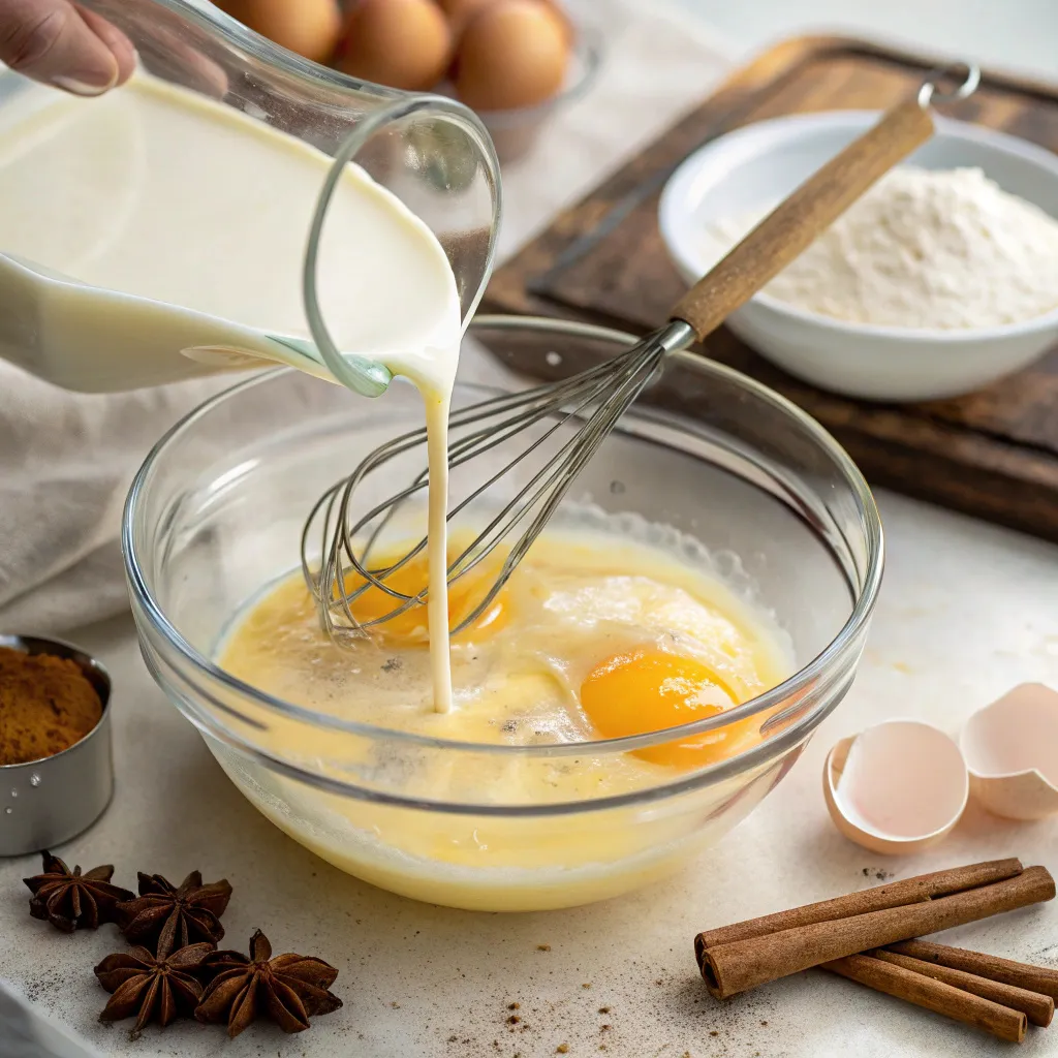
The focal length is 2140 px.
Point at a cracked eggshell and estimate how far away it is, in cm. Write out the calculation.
Position in the image: (896, 786)
Endpoints: (825, 796), (968, 777)
Size in pixels = sqrt((968 - 825)^2 + (796 - 777)^2) = 144 px
Actual size: about 4.1 cm
Distance = focal length * actual size / size in pixels = 2140 * 4.1 / 144 = 60.9 cm
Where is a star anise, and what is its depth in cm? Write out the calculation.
Position in the image: (267, 988)
Endpoints: (206, 989), (334, 982)
Size in pixels = sqrt((334 - 206)^2 + (989 - 982)^2) = 128 px
Actual size: about 3.2 cm
Distance = focal length * actual size / size in pixels = 2140 * 3.2 / 128 = 53.5 cm
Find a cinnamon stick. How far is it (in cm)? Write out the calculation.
Position in the image: (866, 900)
Endpoints: (694, 941), (1018, 866)
Size in pixels = sqrt((1018 - 694)^2 + (941 - 866)^2) = 333 px
Actual size: about 8.9 cm
Distance = focal length * actual size / size in pixels = 2140 * 8.9 / 333 = 57.2 cm
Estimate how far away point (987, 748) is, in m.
0.623
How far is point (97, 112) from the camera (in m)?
0.558
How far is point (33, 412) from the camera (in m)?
0.654
